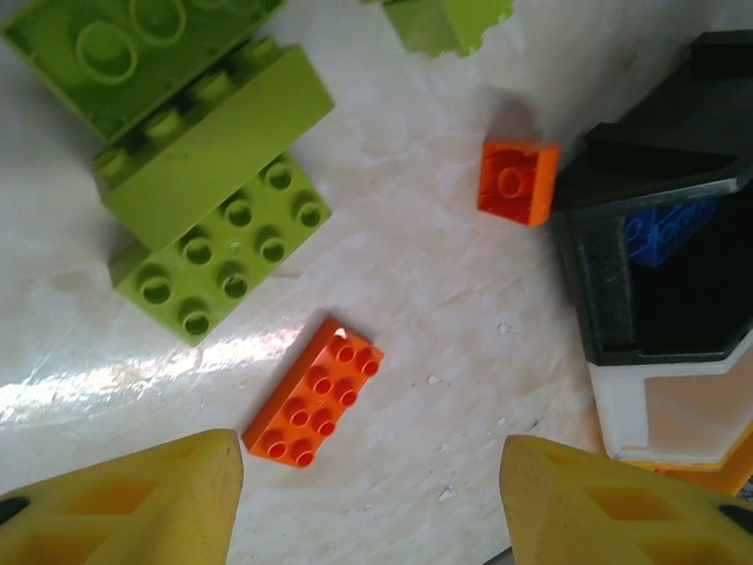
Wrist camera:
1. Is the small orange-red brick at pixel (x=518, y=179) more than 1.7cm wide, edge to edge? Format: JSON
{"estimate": true}
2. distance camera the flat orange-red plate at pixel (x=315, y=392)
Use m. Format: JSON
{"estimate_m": 0.187}
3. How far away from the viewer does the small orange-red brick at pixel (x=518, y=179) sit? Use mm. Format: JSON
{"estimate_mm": 195}
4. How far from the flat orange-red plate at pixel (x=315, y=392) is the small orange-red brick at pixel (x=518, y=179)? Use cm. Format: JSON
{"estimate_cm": 12.2}
